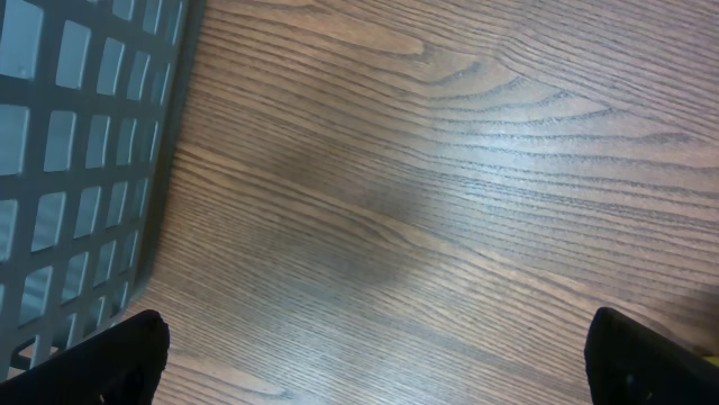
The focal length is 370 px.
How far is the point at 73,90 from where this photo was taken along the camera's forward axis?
15.4cm

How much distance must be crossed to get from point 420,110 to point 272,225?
0.137 meters

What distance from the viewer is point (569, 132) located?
247 millimetres

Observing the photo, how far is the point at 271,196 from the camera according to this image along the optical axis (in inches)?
10.70

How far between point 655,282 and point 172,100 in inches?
14.06

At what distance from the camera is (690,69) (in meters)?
0.235

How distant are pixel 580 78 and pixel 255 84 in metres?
0.223

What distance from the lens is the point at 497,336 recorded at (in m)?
0.270

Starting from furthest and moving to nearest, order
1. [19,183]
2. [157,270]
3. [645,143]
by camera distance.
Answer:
[157,270] → [645,143] → [19,183]

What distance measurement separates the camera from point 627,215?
250 millimetres

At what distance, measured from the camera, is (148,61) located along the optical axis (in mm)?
197

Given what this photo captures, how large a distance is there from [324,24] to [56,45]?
6.23 inches

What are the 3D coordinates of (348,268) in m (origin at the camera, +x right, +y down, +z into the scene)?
(-0.009, 0.048, 0.274)

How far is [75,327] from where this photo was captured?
0.649 ft

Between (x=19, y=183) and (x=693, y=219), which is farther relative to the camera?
(x=693, y=219)

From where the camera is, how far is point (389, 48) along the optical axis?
0.822 ft

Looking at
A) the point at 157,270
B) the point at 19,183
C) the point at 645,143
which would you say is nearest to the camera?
the point at 19,183

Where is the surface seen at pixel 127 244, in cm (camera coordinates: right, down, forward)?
(-14.6, 2.6, 22.7)

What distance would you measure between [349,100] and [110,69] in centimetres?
14.1

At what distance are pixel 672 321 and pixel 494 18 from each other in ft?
0.806

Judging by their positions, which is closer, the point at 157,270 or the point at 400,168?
the point at 400,168

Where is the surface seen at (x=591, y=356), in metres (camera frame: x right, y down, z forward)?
(0.058, 0.038, 0.090)

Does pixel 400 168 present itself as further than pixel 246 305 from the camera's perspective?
No
